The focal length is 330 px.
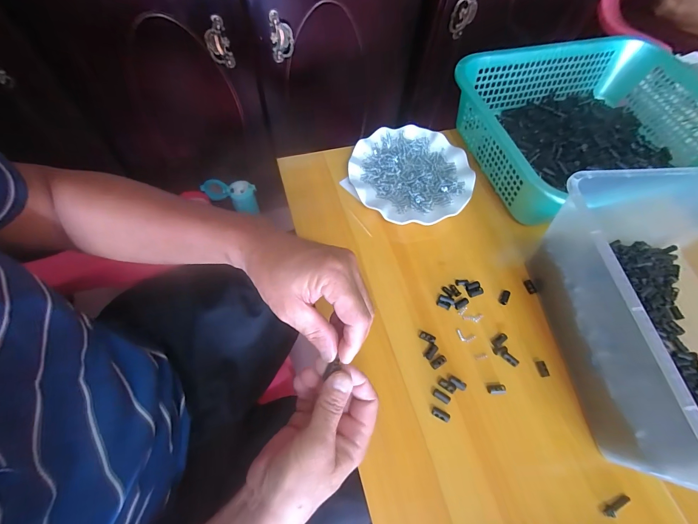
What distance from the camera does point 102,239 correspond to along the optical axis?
320mm

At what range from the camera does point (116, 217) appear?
0.302m

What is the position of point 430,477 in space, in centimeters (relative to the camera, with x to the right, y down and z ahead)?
(8.2, 21.6, 32.9)

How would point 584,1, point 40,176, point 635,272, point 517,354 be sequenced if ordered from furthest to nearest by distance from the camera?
point 584,1 > point 635,272 > point 517,354 > point 40,176

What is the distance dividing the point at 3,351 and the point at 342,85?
732 millimetres

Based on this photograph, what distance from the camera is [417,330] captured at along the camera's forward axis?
1.316 feet

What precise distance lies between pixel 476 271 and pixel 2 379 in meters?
0.466

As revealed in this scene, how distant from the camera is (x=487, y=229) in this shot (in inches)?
18.82

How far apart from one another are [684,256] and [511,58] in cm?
38.7

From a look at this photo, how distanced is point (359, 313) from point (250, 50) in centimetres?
62.0

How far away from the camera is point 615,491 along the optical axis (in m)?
0.332

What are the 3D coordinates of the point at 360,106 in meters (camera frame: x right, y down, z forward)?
(0.027, -0.374, 0.787)

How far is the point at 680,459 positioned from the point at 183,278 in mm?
566

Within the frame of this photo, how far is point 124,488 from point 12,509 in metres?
0.077

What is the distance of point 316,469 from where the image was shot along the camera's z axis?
24.5 centimetres

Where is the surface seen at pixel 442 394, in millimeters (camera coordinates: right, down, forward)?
(104, 147, 365)

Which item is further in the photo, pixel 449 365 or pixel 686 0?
pixel 686 0

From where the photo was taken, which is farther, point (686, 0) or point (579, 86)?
point (686, 0)

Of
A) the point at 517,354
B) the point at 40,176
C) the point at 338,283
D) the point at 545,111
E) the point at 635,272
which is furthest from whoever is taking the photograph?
the point at 545,111

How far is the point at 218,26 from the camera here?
22.42 inches

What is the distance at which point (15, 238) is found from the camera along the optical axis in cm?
28.5

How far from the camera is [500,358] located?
1.271ft
